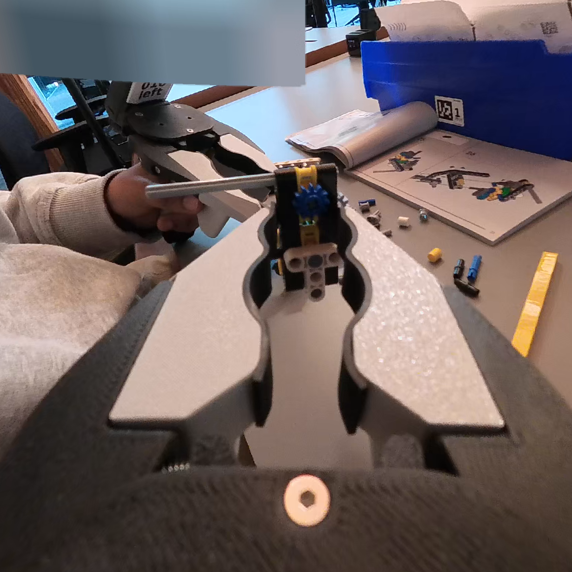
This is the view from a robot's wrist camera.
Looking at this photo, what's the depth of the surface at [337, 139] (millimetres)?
445 millimetres
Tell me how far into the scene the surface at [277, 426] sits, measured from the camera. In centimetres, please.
20.8 centimetres
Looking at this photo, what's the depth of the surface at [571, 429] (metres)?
0.063 metres
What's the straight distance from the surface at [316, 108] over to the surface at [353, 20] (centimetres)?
450.3 centimetres
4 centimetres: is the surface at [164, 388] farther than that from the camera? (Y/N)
Y
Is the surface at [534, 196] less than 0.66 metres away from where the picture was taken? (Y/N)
Y
